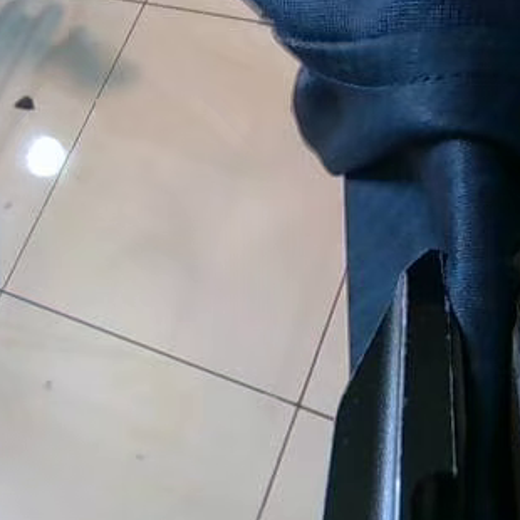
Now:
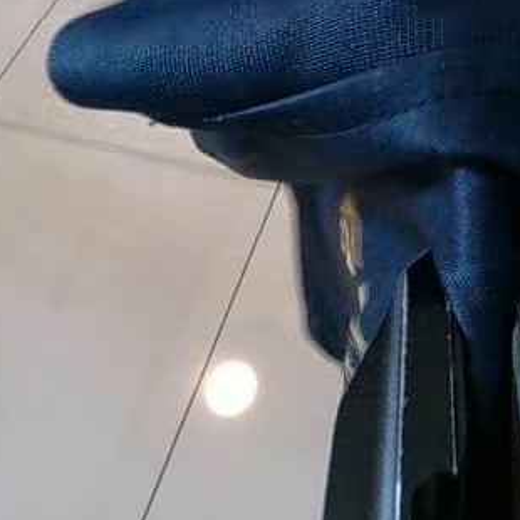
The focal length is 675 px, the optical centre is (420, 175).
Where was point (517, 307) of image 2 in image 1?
on the gripper
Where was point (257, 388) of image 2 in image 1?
hidden
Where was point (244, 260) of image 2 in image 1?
hidden
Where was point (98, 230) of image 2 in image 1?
[260, 101]
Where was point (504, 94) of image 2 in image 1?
on the gripper
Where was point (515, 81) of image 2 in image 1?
on the gripper
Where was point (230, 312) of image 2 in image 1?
hidden
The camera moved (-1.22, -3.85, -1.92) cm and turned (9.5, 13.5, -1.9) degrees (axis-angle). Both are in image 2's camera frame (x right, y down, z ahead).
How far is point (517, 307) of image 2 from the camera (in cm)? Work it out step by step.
In image 1: it moves with the camera, so can't triangulate
Estimated depth ≈ 8.1 cm
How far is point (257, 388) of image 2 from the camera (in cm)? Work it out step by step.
In image 1: hidden, so can't triangulate
Estimated depth ≈ 86.3 cm
